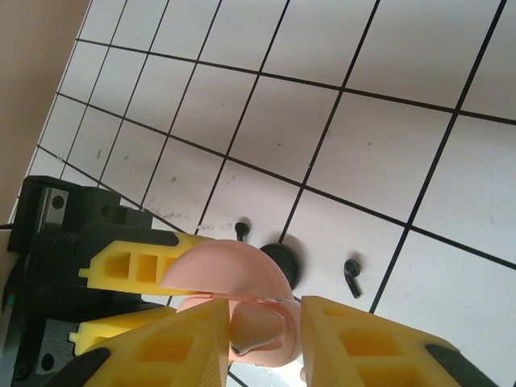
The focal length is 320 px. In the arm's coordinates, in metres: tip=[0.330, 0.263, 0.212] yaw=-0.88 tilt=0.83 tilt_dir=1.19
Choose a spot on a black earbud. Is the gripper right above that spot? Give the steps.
Black earbud: at (351, 276)
Spot straight below the gripper: (265, 314)
Error right in the image: about -0.018 m (measured in the arm's xy plane; from this camera angle, the point appears right of the landing spot)
Error up in the image: about 0.010 m
Image right, in the arm's axes = (cos(yaw), sin(yaw)) = (cos(-0.88), sin(-0.88)) = (0.637, -0.771)
Image up, in the arm's axes = (-sin(yaw), cos(yaw)) = (0.771, 0.637)
Move = error right * image right + error up * image up = -0.018 * (0.637, -0.771) + 0.010 * (0.771, 0.637) = (-0.004, 0.020) m
Target = tip + move = (0.330, 0.263) + (-0.004, 0.020) = (0.326, 0.283) m
Distance to move = sqrt((-0.004)^2 + 0.020^2) = 0.02040 m
Lined up (within 0.02 m)? 0.02040 >= 0.02, so no
